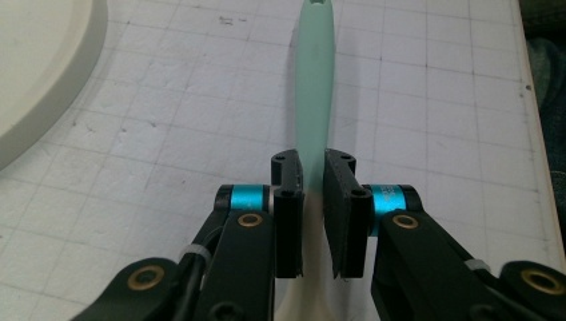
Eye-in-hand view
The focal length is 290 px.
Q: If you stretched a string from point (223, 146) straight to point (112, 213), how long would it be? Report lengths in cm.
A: It comes to 5.4 cm.
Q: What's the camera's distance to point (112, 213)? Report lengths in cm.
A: I'd say 12.0 cm.
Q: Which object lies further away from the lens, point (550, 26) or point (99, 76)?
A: Point (550, 26), by depth.
